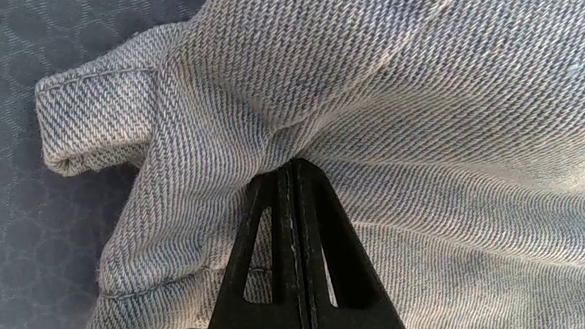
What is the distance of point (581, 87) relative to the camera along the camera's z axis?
0.097 m

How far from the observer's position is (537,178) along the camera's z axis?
12.1 cm

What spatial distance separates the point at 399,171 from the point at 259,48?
52 mm

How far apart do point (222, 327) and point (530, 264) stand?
0.350ft

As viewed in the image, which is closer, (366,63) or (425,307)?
(366,63)

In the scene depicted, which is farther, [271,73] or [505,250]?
[505,250]

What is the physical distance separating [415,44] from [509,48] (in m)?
0.019

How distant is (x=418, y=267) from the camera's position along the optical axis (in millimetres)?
133

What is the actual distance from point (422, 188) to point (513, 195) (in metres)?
0.028

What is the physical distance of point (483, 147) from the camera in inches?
4.19

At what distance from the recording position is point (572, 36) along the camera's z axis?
3.70 inches

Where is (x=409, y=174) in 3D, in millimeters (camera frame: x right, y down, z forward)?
(30, 3, 118)

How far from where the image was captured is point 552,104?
0.320 ft

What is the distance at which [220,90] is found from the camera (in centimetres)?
9.2

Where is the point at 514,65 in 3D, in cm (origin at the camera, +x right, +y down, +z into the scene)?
(4.5, -2.0, 9.4)

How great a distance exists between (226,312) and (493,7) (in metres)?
0.078

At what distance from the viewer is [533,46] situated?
0.306 ft

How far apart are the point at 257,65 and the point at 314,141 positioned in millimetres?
28

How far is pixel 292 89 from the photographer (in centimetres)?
9.2

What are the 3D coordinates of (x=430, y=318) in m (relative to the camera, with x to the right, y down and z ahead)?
(0.043, 0.048, 0.139)
